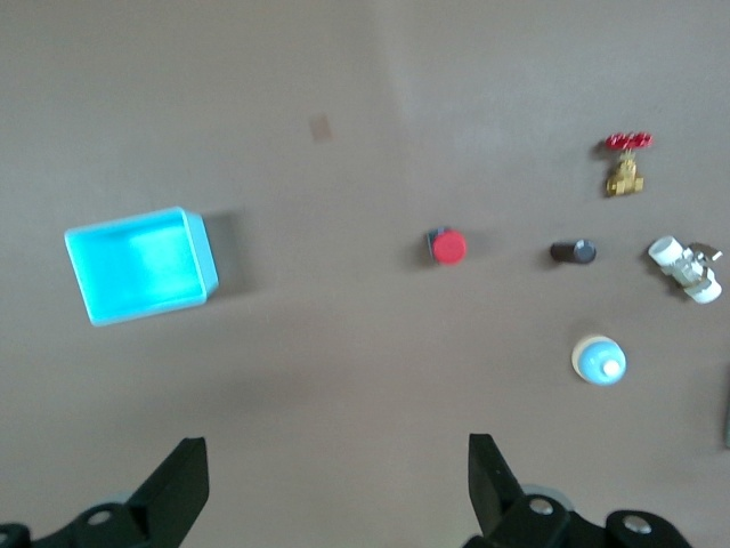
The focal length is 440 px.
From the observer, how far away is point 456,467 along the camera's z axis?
628mm

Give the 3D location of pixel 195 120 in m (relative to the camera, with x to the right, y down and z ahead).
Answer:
(-0.217, -0.199, 0.552)

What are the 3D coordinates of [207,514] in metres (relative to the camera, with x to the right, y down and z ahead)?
(-0.234, 0.341, 0.635)

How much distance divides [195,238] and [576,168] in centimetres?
48.4

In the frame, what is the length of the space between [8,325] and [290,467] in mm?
428

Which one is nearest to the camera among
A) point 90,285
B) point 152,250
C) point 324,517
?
point 90,285

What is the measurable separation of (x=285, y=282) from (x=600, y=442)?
0.496 meters

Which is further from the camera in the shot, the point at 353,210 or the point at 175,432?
the point at 175,432

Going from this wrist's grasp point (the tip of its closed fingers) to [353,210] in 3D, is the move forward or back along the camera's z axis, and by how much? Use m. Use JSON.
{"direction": "forward", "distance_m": 0.408}

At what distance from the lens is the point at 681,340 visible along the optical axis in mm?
601

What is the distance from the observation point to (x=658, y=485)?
635 mm

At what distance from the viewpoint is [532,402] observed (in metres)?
0.614

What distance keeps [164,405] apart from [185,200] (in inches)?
11.20

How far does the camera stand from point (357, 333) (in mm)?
597

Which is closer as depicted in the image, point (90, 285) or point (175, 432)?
point (90, 285)

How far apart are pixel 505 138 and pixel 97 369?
625mm

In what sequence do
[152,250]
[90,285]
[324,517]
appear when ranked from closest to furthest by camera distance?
[90,285]
[152,250]
[324,517]

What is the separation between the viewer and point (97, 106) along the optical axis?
548 millimetres

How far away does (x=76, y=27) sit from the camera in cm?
53.4

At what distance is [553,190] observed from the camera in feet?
1.868

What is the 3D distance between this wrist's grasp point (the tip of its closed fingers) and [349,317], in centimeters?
43.0

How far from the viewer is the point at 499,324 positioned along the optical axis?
0.597 m

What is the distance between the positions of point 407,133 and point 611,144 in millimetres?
252

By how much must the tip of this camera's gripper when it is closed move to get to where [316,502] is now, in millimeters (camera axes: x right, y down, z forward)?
(-65, 261, 470)

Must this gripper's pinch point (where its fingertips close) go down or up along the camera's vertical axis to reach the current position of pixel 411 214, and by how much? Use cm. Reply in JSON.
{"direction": "up", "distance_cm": 14.6}

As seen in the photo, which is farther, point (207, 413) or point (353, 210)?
point (207, 413)

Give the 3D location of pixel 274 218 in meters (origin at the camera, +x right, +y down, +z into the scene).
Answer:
(-0.122, -0.078, 0.573)
